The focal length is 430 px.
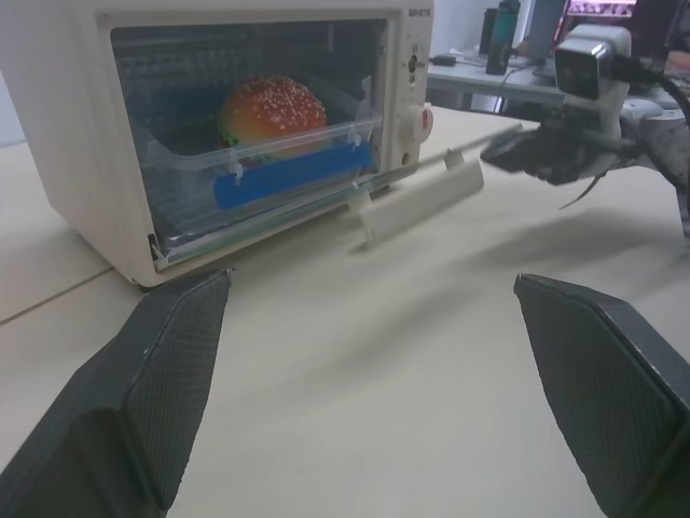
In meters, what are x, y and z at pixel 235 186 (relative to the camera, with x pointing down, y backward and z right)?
(-0.052, -0.294, -0.076)

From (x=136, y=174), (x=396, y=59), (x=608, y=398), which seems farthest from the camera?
(x=396, y=59)

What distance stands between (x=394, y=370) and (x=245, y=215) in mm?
158

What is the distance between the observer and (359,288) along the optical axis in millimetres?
313

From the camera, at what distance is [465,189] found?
320 millimetres

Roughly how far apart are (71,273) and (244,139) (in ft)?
0.551

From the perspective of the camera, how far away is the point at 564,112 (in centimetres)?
32.6

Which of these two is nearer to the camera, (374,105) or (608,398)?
(608,398)

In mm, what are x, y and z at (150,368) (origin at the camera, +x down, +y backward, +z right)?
(16, -62, -29)

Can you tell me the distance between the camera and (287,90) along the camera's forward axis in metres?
0.356

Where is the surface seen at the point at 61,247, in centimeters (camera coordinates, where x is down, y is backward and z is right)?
(-1.1, -35.2, -23.7)

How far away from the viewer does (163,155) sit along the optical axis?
0.260m

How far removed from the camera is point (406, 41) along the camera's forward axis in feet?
1.202

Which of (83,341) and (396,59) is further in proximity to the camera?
(396,59)

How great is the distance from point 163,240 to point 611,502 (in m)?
0.267

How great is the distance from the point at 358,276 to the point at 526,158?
0.166 m

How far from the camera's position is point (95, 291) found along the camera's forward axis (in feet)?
1.000

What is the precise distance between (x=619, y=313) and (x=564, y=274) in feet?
0.974

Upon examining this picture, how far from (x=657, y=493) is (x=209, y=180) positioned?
280 mm

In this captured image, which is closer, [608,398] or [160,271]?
[608,398]

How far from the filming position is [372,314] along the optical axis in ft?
0.945

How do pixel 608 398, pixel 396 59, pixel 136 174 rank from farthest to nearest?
pixel 396 59
pixel 136 174
pixel 608 398

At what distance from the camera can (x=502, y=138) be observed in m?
0.348
